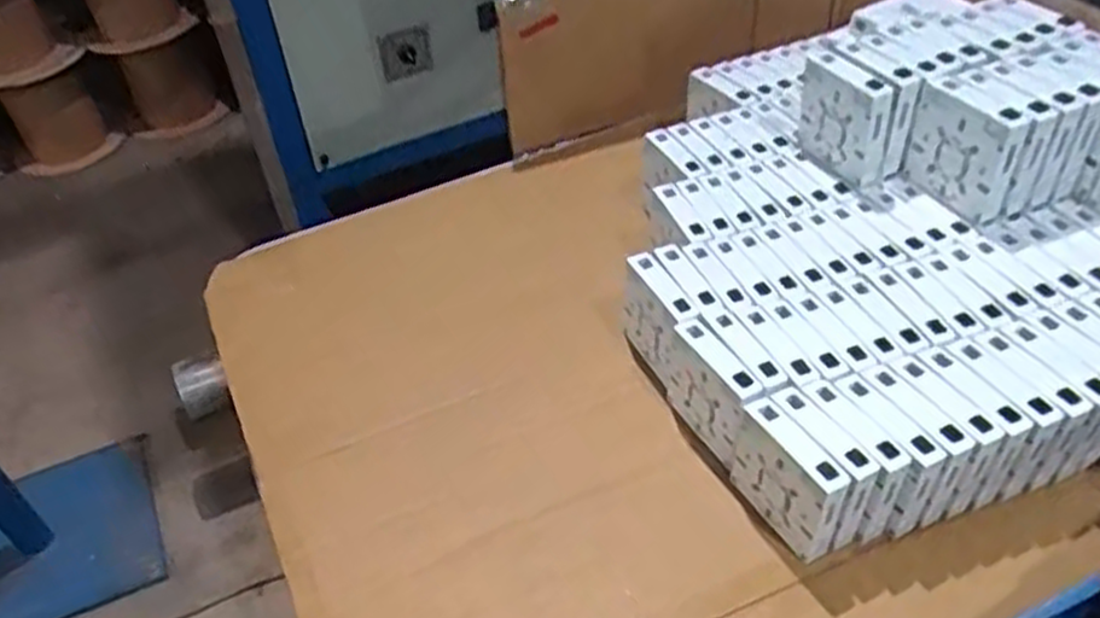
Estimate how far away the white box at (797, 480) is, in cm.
60.1
